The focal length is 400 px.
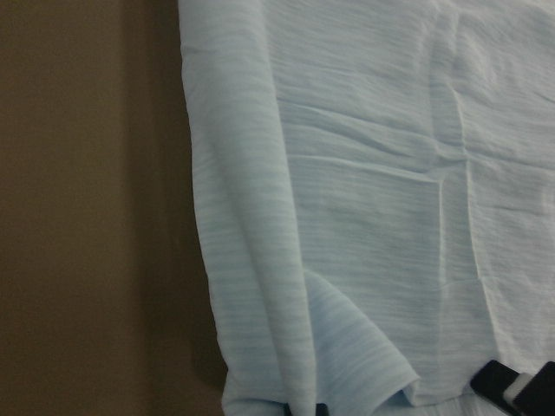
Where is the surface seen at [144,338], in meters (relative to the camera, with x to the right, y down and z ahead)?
(-0.058, 0.056, 0.176)

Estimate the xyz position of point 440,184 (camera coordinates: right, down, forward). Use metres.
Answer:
(0.101, -0.016, 0.251)

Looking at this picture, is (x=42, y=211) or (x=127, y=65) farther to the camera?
(x=127, y=65)

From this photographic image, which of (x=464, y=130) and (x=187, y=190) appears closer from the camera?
(x=187, y=190)

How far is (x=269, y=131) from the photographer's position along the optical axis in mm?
174

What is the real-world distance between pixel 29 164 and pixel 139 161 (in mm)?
44

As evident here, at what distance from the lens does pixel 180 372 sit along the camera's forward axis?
0.180 metres

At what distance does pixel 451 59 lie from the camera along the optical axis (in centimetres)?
27.3

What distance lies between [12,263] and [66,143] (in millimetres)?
55

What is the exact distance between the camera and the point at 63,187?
0.172 metres

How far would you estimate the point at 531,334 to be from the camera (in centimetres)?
26.2

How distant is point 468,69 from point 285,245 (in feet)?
0.687

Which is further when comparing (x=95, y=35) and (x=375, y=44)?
(x=375, y=44)

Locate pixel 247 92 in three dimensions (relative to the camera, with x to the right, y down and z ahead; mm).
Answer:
(-13, -52, 176)

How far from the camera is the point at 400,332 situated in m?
0.222

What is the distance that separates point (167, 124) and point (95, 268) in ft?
0.243

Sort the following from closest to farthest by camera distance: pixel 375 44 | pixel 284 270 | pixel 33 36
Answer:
pixel 284 270 < pixel 33 36 < pixel 375 44

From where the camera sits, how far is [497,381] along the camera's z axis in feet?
0.758

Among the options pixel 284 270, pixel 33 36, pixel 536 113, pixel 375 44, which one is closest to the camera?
pixel 284 270

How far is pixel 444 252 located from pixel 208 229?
151 mm

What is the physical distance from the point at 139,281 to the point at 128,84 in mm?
92

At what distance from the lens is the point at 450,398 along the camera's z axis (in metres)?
0.229

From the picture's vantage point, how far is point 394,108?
0.805 feet
